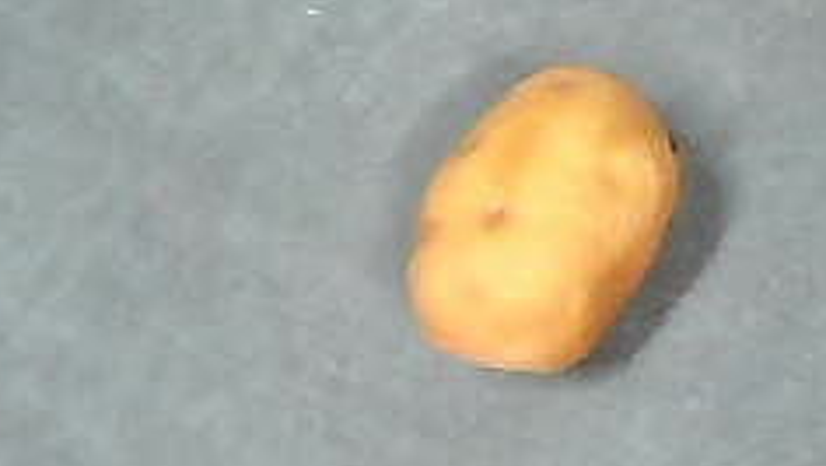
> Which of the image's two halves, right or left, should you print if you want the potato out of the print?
Left.
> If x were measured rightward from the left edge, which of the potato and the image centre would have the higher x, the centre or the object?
The object.
